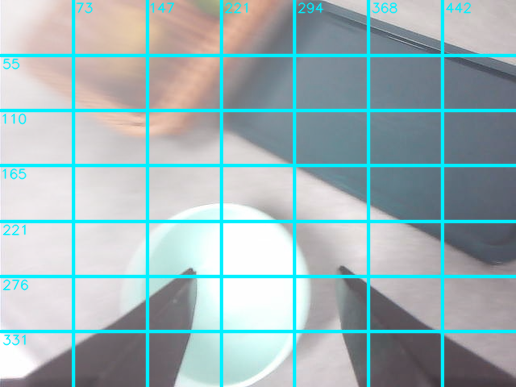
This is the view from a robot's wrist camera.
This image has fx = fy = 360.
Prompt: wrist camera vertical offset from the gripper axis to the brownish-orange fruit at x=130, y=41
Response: Up 8.0 cm.

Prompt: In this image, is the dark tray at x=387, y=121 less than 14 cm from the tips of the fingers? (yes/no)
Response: No.

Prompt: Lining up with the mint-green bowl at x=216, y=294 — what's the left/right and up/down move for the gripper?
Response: Left 3.9 cm; down 10.9 cm.

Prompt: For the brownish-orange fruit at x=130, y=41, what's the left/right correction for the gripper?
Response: Left 11.9 cm.

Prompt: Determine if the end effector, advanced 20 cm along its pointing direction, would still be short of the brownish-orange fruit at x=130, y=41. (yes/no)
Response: Yes.

